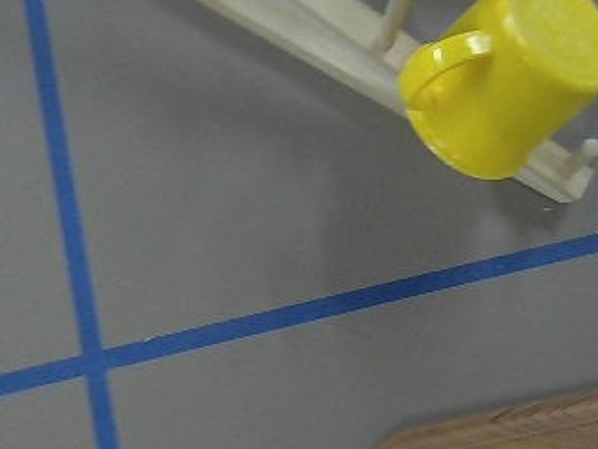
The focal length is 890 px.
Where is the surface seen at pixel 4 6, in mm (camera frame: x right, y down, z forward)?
(-148, -110, 455)

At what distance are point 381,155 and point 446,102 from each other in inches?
4.73

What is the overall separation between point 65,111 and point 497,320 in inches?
9.39

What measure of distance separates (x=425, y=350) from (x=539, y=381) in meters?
0.058

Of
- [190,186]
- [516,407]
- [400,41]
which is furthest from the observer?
[190,186]

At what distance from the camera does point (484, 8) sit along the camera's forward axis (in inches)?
12.66

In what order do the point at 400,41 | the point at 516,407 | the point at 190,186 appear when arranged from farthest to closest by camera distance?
the point at 190,186 → the point at 516,407 → the point at 400,41

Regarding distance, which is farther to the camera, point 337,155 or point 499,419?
point 337,155

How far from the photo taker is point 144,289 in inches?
16.97

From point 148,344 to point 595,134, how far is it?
0.823 ft

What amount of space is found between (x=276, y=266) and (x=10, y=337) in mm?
128

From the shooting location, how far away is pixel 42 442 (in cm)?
41.3

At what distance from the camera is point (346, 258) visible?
1.442 feet

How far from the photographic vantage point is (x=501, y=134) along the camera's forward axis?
1.098ft

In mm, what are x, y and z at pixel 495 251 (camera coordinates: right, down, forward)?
(100, 14, 445)

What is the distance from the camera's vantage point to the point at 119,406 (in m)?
0.418

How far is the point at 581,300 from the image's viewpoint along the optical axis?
441 millimetres

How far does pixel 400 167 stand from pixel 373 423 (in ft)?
0.422

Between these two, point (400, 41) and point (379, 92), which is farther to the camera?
point (379, 92)

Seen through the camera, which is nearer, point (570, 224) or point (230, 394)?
point (230, 394)

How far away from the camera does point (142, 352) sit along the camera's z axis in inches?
16.69

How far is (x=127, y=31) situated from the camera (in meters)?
0.456

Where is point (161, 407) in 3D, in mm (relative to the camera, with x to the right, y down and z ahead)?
(-64, 86, 419)
